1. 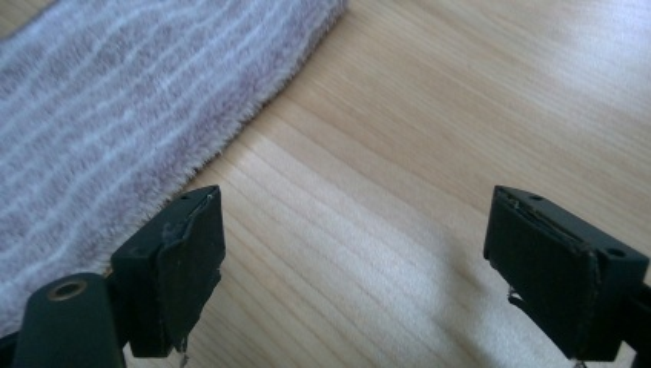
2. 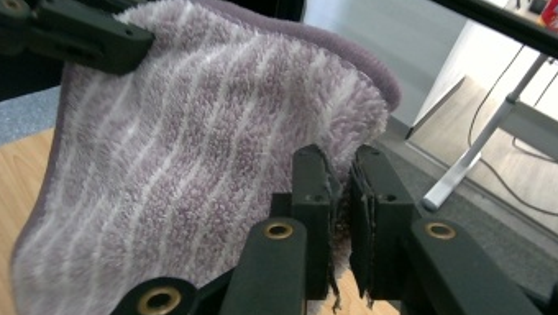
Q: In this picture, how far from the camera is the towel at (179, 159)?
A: 15.2cm
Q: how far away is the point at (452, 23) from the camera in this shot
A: 124.6cm
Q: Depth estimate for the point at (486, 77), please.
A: 217.7cm
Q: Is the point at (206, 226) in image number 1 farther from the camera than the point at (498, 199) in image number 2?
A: no
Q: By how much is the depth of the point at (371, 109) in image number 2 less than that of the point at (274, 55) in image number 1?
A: 5.0cm
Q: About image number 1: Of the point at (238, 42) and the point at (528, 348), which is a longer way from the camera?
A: the point at (238, 42)
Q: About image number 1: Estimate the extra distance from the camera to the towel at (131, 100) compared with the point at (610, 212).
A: 2.4cm
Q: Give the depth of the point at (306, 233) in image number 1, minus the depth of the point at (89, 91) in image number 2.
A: -4.8cm
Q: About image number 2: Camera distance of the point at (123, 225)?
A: 16.0cm
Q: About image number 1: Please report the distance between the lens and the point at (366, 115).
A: 14.7cm
